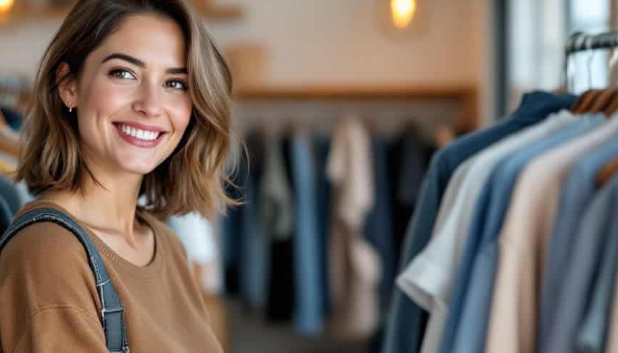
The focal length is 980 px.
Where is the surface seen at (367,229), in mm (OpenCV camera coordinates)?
(269, 244, 4494)

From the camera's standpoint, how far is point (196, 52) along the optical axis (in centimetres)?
156

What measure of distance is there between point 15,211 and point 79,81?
314mm

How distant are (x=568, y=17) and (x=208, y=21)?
6.10 feet

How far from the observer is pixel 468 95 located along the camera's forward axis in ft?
16.3

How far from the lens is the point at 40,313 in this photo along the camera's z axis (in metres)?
1.28

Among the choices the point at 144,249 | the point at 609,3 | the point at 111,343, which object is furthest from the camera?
the point at 609,3

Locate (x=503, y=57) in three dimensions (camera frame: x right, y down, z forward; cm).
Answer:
(94, -57, 485)

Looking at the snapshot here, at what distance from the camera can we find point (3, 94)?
2925 millimetres

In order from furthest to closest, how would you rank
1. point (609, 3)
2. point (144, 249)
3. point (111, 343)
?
point (609, 3) → point (144, 249) → point (111, 343)

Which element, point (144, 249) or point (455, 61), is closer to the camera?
point (144, 249)

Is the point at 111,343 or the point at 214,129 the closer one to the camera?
the point at 111,343

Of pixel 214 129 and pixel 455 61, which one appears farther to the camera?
pixel 455 61

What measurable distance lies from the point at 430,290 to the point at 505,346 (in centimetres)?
16

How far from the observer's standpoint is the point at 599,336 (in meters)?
1.24

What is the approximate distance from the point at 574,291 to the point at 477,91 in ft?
12.1

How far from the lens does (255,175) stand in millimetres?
4622

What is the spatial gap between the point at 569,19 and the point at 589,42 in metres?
2.26

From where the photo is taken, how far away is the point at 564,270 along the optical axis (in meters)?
1.35

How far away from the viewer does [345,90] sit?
490 centimetres

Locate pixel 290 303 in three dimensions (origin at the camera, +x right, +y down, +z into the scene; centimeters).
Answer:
(-9, 60, 457)

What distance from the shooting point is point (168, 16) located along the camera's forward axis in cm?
157

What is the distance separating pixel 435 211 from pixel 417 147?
2.91 m
